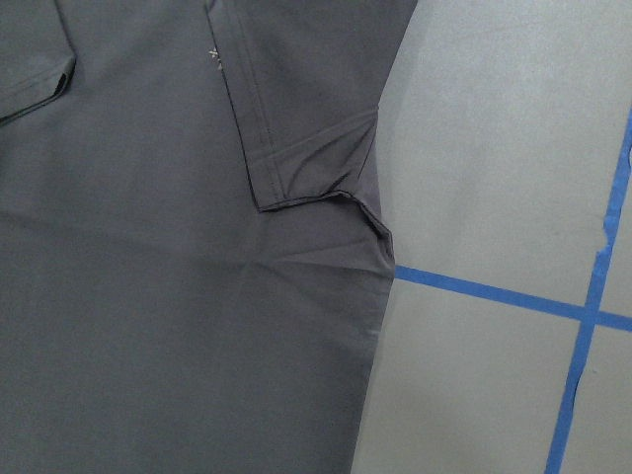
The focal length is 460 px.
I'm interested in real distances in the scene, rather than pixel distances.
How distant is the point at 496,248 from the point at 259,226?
0.174m

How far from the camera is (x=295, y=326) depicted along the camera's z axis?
34.1 cm

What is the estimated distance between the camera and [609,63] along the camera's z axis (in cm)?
32.1

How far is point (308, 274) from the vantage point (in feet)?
1.118

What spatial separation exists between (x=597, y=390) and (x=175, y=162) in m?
0.349

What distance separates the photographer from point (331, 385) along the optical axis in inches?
13.31

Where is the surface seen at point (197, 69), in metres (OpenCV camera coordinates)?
(-0.092, -0.129, 0.354)

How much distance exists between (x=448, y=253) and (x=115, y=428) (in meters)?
0.289

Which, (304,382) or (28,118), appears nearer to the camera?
(304,382)

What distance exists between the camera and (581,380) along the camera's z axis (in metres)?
0.318

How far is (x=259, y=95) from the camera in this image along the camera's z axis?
347 millimetres

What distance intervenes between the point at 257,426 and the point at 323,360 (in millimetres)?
71

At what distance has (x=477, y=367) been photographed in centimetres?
32.7

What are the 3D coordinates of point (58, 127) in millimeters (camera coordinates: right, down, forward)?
(-207, -86, 365)

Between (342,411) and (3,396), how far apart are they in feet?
0.894

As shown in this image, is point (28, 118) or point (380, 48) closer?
point (380, 48)

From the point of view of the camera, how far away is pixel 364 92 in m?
0.339

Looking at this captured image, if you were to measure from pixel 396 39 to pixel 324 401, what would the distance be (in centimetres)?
27.3

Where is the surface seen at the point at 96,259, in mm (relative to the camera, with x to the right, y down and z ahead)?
(-174, 19, 359)

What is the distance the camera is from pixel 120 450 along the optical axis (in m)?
0.354

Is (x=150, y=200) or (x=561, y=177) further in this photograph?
(x=150, y=200)
